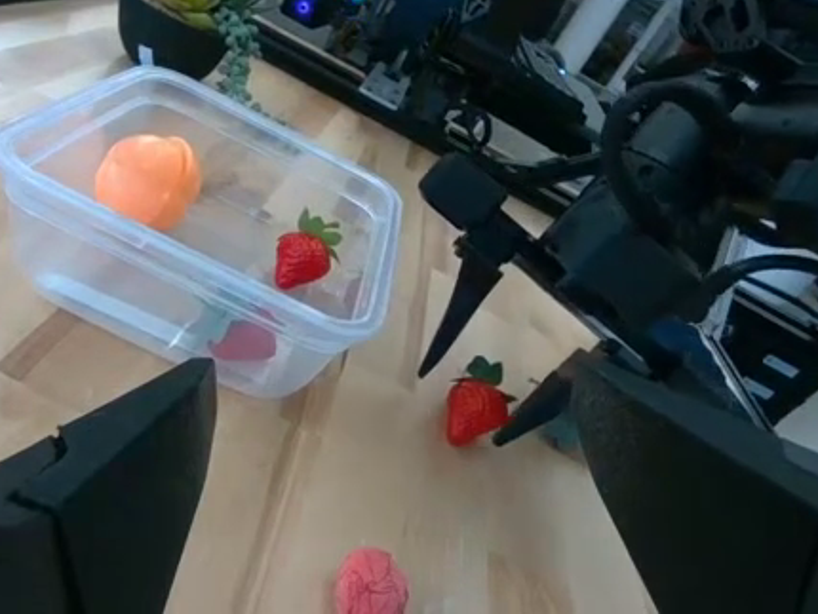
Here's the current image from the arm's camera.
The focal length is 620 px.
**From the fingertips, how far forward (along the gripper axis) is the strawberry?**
Counting only the direction the gripper points, the strawberry is ahead of the jaw tips by 22.0 centimeters.

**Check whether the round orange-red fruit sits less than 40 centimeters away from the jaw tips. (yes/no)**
Yes.

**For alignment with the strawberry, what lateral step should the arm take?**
The TCP must translate sideways to align with the strawberry, by 3.2 centimeters to the left.

